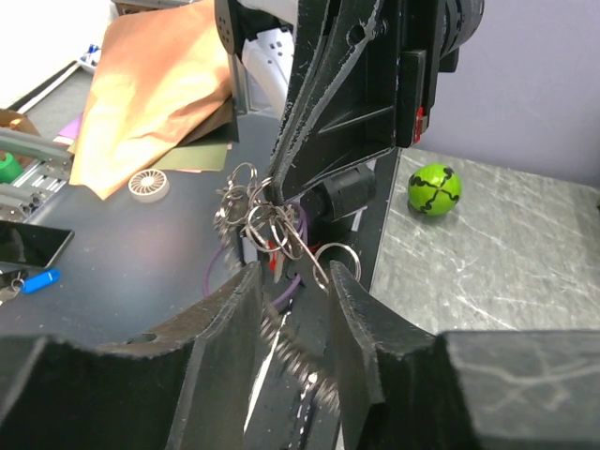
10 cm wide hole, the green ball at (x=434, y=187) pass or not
Yep.

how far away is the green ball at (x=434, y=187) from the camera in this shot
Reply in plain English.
In camera coordinates, the green ball at (x=434, y=187) has a depth of 55 cm.

